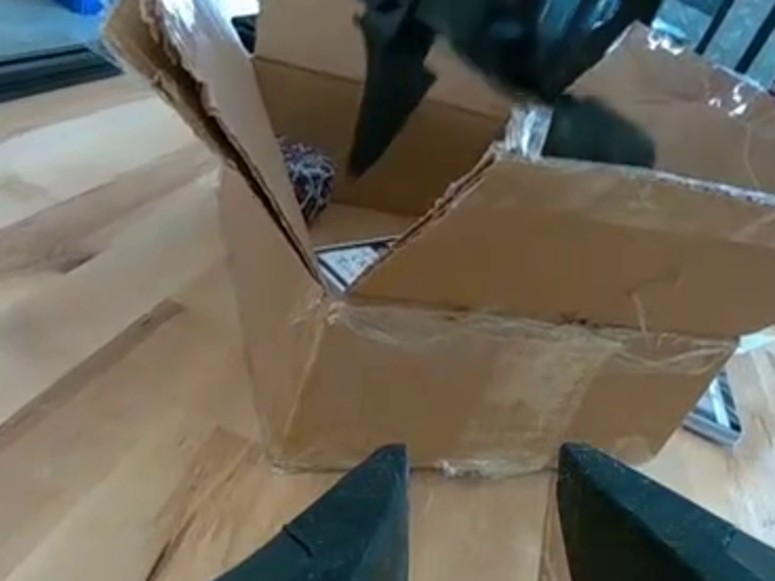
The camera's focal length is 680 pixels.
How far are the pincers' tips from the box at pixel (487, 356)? 0.159m.
